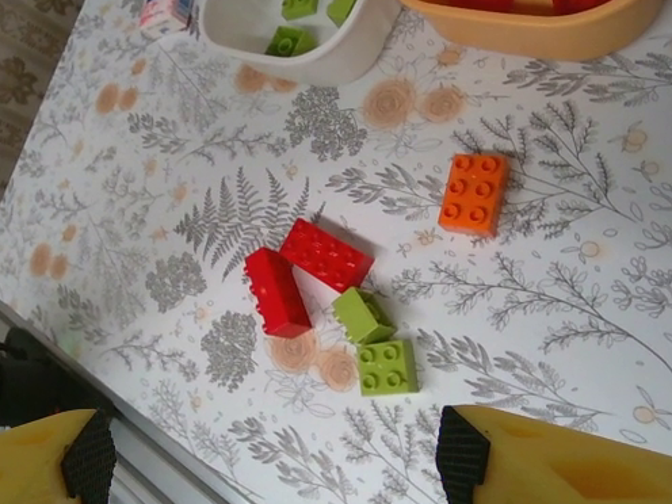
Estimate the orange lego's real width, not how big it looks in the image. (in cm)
3.4

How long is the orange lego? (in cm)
4.9

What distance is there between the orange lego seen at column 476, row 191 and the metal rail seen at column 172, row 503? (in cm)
32.8

